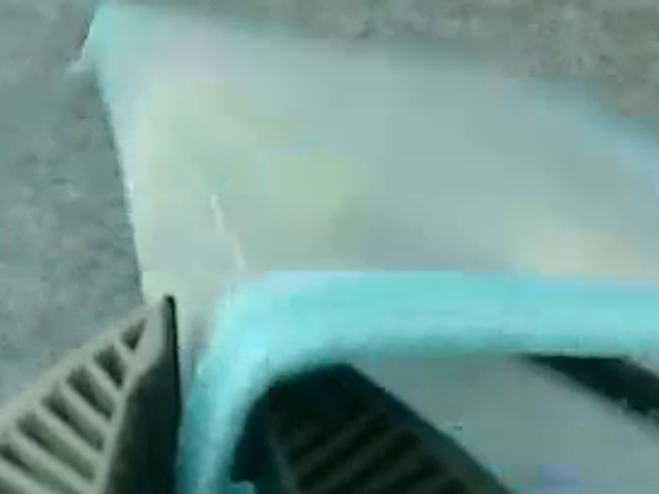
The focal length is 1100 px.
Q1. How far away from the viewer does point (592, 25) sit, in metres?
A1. 0.314

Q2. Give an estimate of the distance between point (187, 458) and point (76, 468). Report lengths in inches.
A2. 0.8

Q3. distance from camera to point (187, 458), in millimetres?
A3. 118

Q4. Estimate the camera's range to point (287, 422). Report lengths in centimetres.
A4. 11.0

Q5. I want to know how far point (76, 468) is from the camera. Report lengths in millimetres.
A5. 100

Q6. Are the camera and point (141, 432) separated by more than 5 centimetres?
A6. Yes.

